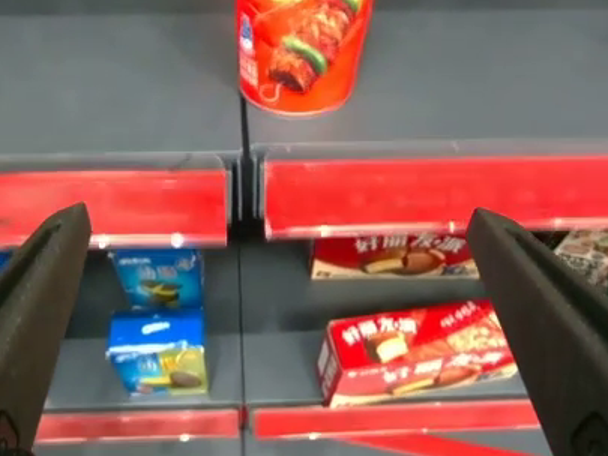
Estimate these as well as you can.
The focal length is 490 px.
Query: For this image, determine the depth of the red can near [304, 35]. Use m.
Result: 0.235 m
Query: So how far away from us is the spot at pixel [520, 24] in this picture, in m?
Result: 0.339 m
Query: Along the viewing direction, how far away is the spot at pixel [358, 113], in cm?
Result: 27.4 cm
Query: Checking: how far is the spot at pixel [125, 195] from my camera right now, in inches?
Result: 9.6 in
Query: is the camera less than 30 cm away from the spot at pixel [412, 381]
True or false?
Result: false
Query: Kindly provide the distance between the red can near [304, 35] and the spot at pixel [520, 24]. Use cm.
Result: 17.9 cm
